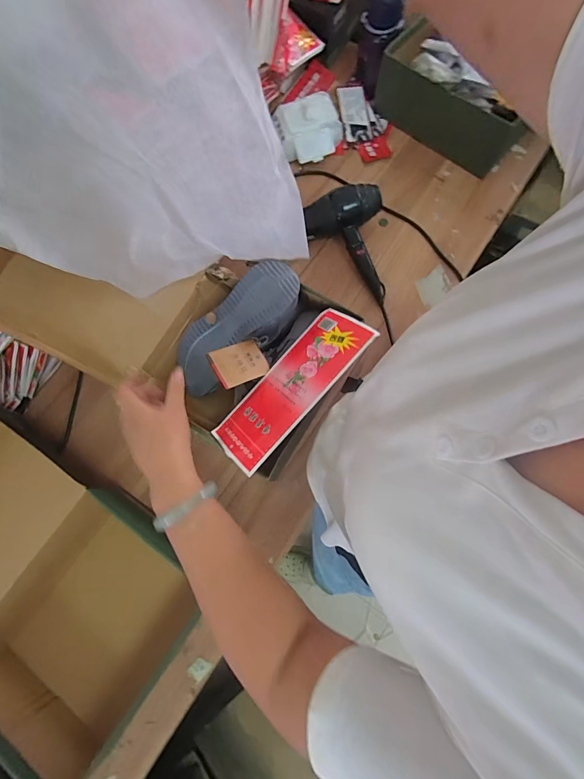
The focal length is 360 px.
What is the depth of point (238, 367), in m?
0.602
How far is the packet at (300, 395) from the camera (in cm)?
58.6
